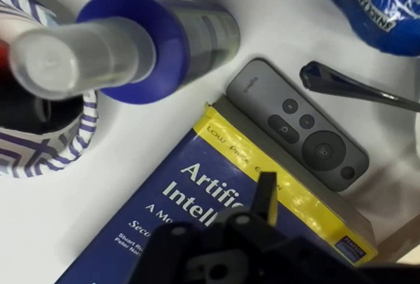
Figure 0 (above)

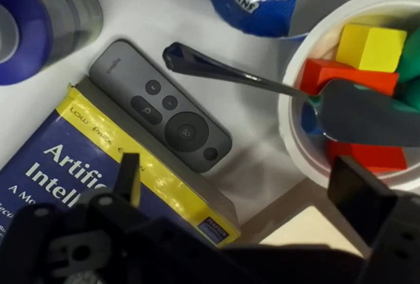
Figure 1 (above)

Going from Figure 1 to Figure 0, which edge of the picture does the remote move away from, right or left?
left
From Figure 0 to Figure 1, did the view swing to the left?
no
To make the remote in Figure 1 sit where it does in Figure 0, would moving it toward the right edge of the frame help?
yes
